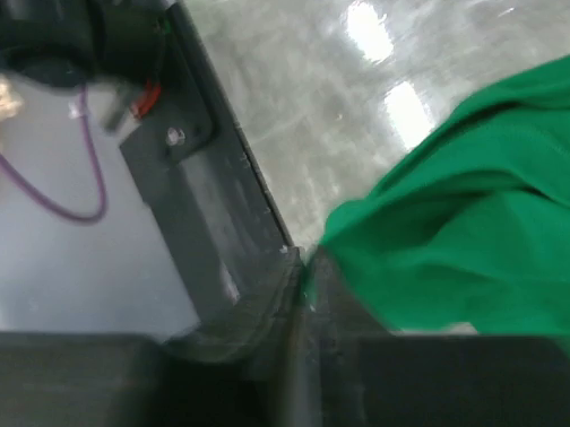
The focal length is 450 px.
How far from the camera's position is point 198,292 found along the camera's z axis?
0.41m

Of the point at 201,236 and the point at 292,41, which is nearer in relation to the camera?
the point at 292,41

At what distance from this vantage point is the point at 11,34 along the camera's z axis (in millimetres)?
260

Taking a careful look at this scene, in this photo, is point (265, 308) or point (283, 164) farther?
point (283, 164)

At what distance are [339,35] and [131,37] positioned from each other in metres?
0.16

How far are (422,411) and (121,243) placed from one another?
46.8 centimetres

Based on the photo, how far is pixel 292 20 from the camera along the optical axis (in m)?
0.32

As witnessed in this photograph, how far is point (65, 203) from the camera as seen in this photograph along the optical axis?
0.51 meters

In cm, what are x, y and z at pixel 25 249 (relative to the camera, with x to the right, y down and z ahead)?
(-31.5, 4.3, 56.8)

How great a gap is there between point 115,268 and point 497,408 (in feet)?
1.60

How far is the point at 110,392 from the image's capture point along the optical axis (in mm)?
33

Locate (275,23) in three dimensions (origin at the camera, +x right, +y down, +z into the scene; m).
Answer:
(-0.007, -0.143, 0.330)

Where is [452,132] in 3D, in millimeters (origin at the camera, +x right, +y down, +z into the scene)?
(105, -50, 267)

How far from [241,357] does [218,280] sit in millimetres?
359

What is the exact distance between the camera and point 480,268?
26.1 cm

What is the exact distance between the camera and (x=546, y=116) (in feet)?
0.78

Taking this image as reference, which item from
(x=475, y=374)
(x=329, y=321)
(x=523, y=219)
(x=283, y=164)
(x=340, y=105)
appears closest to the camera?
(x=475, y=374)

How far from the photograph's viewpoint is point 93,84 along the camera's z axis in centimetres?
33.4

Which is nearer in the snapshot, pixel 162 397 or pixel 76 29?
pixel 162 397

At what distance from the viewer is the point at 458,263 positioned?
26.8 centimetres

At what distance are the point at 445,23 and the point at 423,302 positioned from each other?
0.18m

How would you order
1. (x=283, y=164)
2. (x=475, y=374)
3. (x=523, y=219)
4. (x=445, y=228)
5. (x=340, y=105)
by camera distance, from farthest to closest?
(x=283, y=164), (x=340, y=105), (x=445, y=228), (x=523, y=219), (x=475, y=374)

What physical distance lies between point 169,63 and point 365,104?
0.18 m
